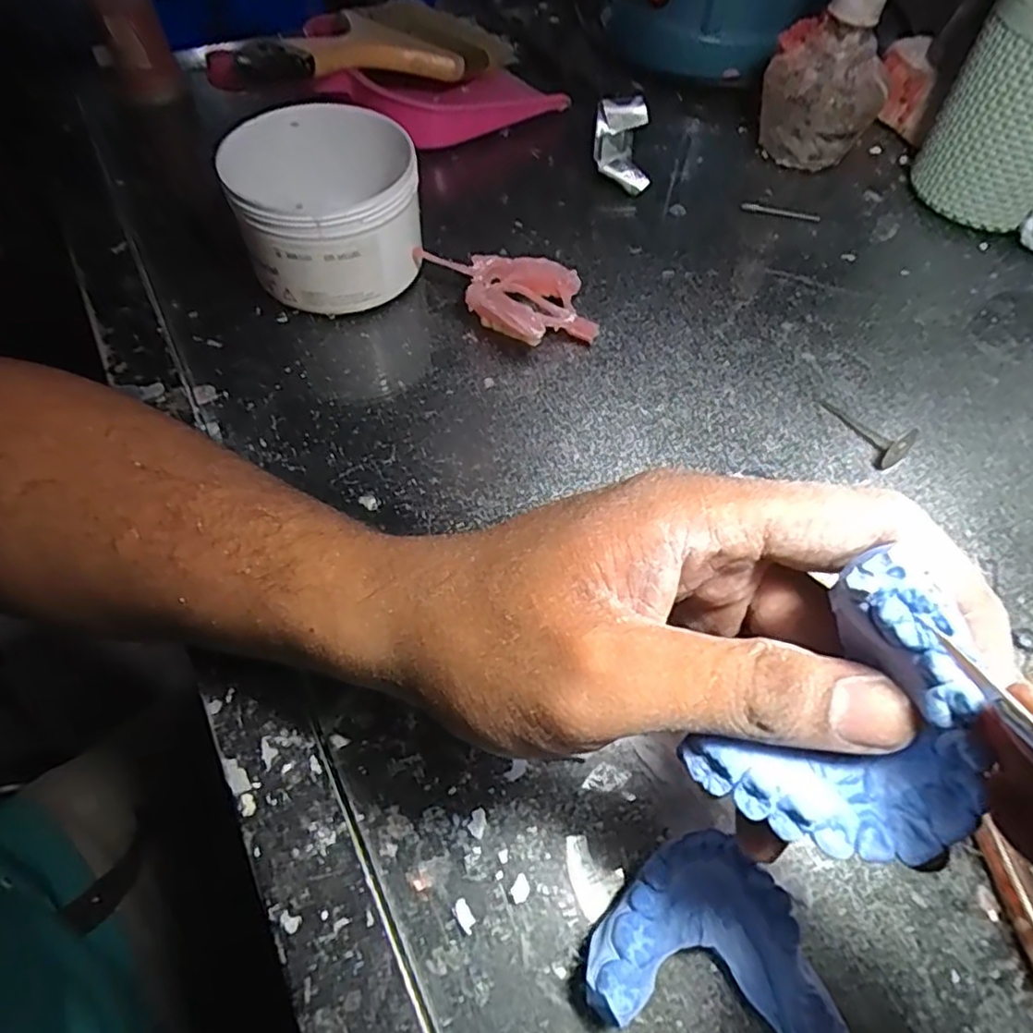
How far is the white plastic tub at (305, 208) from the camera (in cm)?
33.4
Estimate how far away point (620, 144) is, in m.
0.394
